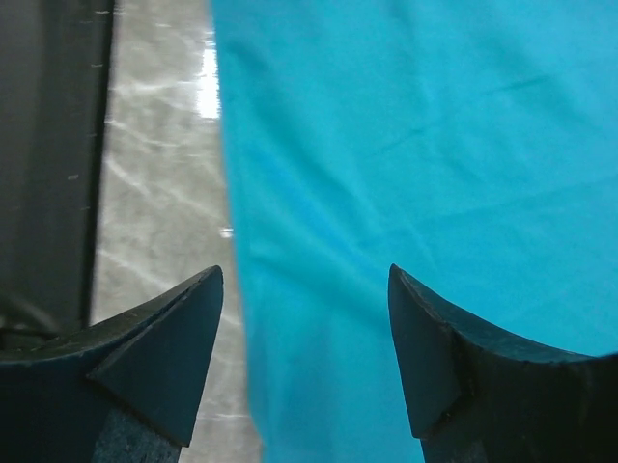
Depth reading at the point at [575, 186]? Roughly is fine. roughly 233 mm
How far is the point at [226, 185] from me, looking through this camera? Roughly is fine. roughly 220 mm
What's the range from the camera to the point at [492, 312]? Roughly is fine. roughly 237 mm
What's the camera depth reading for the point at [60, 174]? Roughly is fine. roughly 212 mm
What is the distance between the camera and the point at [147, 82]? Roughly is fine. roughly 212 mm
If I'm looking through this camera, how far away is the point at [597, 94]? Roughly is fine. roughly 228 mm
